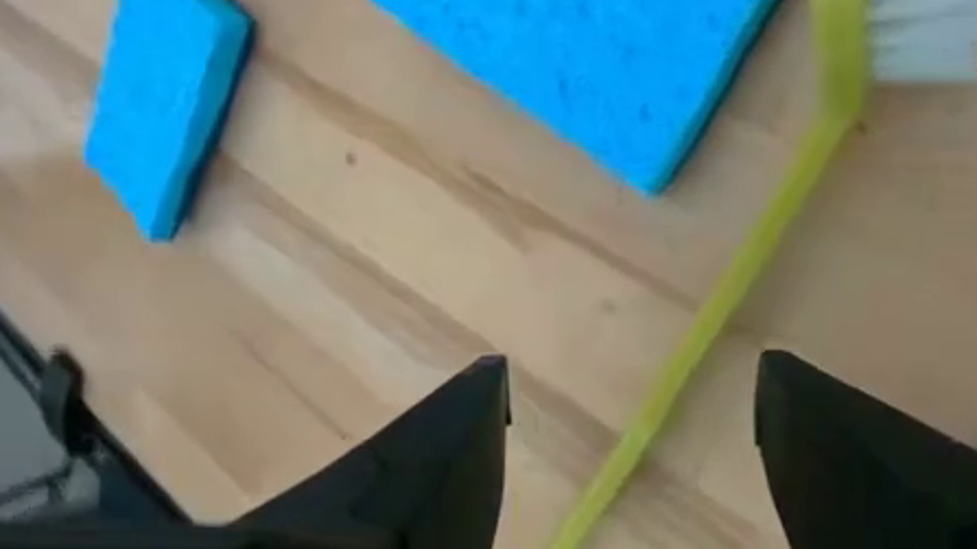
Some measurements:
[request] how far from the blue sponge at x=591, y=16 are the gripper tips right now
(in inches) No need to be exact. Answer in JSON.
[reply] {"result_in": 4}
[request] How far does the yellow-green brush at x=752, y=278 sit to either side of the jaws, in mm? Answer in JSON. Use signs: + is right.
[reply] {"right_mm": 38}
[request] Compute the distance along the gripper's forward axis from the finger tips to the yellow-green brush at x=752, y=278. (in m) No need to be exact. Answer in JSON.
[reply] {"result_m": 0.07}
